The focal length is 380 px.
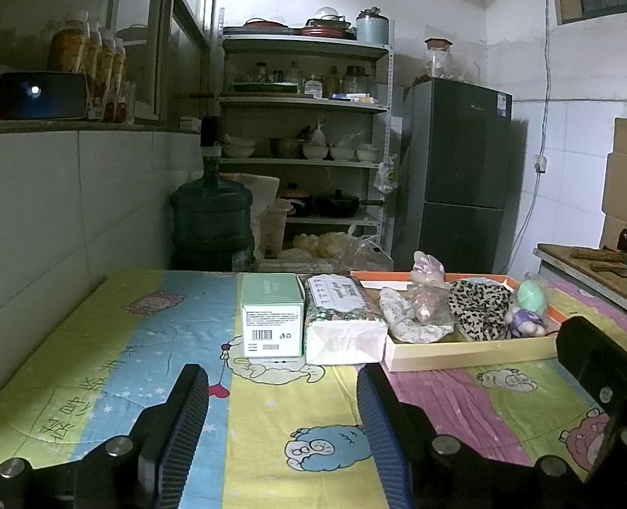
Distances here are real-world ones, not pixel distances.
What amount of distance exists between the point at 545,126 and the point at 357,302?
2190 millimetres

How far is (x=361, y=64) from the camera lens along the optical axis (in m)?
2.284

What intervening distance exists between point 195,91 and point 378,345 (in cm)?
208.2

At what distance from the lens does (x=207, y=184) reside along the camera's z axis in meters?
1.134

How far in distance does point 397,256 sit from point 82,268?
2.136 metres

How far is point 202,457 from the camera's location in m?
0.253

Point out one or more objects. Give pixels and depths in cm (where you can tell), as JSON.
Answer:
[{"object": "green box", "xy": [272, 316], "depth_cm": 38.6}, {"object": "water jug", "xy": [210, 224]}, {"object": "table", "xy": [320, 491], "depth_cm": 23.1}, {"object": "tissue pack", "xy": [342, 319], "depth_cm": 37.9}, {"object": "fridge", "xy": [459, 174], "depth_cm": 207.5}]

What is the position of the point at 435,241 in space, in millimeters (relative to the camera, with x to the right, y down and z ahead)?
(730, -83, 2183)

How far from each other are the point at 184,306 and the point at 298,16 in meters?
2.379

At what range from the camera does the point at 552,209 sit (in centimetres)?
190.4

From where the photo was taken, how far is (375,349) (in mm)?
392

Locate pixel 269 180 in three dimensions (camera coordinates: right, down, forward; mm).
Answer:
(-176, -303, 1516)

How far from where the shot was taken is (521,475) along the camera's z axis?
69mm

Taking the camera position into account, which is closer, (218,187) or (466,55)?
(218,187)

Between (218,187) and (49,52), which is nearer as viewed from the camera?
(49,52)

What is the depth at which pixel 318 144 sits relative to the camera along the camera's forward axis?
2.124 m

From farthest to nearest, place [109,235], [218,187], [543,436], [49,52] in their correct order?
1. [218,187]
2. [109,235]
3. [49,52]
4. [543,436]

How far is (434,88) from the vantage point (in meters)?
1.881
